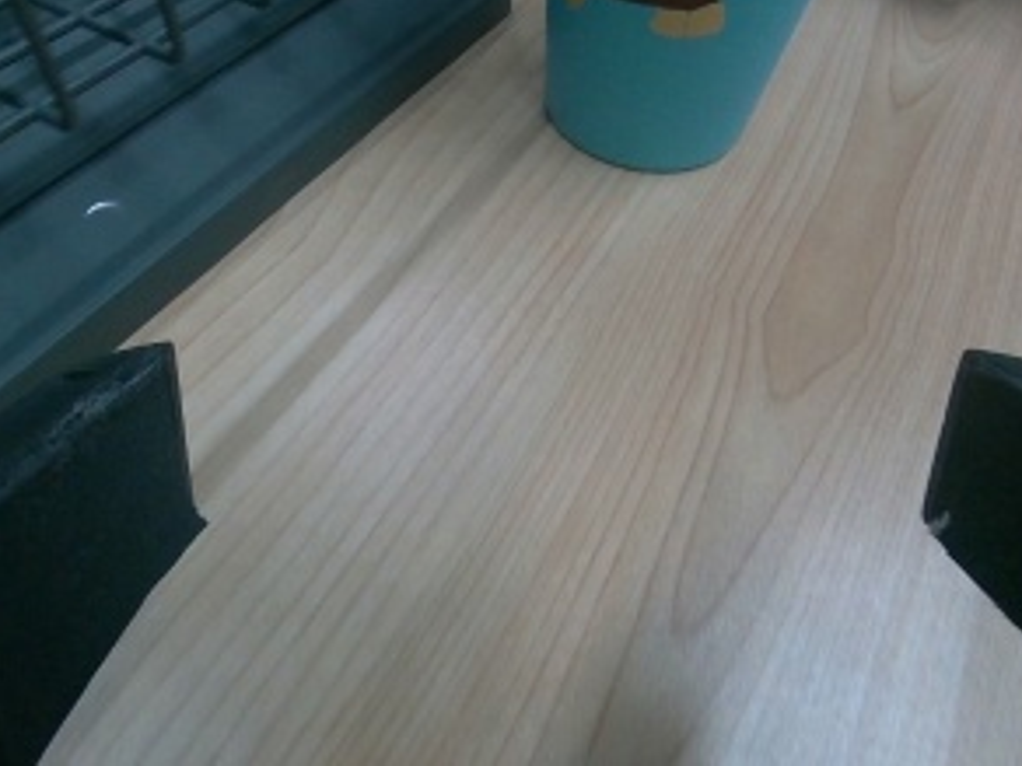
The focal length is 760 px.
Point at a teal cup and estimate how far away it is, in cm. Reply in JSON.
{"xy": [680, 1], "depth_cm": 16.6}
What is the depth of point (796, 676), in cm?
13.4
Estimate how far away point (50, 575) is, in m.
0.064
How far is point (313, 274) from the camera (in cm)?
18.4
